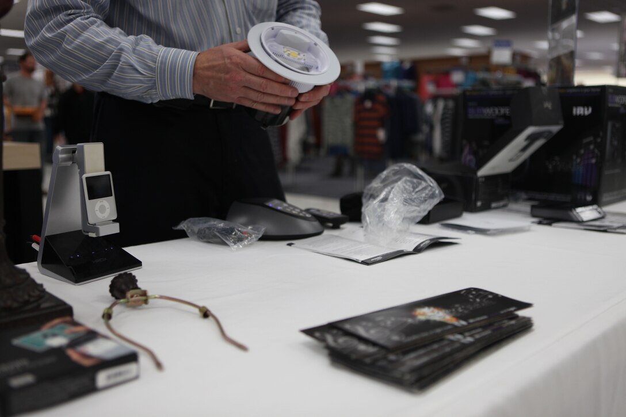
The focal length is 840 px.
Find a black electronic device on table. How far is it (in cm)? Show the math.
Position in the image: (275, 218)
Endpoints: (229, 207), (322, 229)
Apparent span = √((322 - 229)² + (229 - 207)²) = 96 px
Real span ≈ 19.0 cm
Depth = focal length · real span / apparent span = 840 · 19.0 / 96 = 166.2 cm
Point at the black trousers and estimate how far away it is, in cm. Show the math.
Position in the image: (179, 164)
Endpoints: (105, 163), (275, 168)
Apparent span = √((275 - 105)² + (168 - 163)²) = 170 px
Real span ≈ 35.8 cm
Depth = focal length · real span / apparent span = 840 · 35.8 / 170 = 176.9 cm
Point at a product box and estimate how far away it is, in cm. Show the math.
Position in the image: (497, 143)
Endpoints: (453, 197), (542, 87)
Apparent span = √((542 - 453)² + (197 - 87)²) = 141 px
Real span ≈ 34.7 cm
Depth = focal length · real span / apparent span = 840 · 34.7 / 141 = 206.7 cm
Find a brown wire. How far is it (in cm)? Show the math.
Position in the image: (144, 301)
Endpoints: (102, 316), (247, 347)
Apparent span = √((247 - 102)² + (347 - 316)²) = 148 px
Real span ≈ 21.0 cm
Depth = focal length · real span / apparent span = 840 · 21.0 / 148 = 119.2 cm
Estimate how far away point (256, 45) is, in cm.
146.4
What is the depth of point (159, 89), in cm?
156.2
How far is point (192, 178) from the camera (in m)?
1.777
